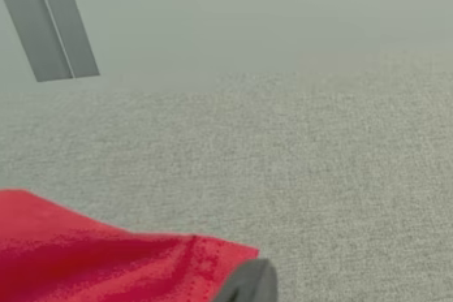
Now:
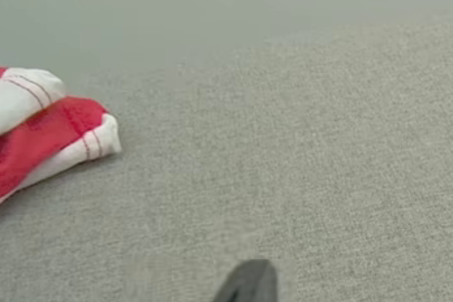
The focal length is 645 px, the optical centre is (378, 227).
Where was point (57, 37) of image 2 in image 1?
[170, 34]
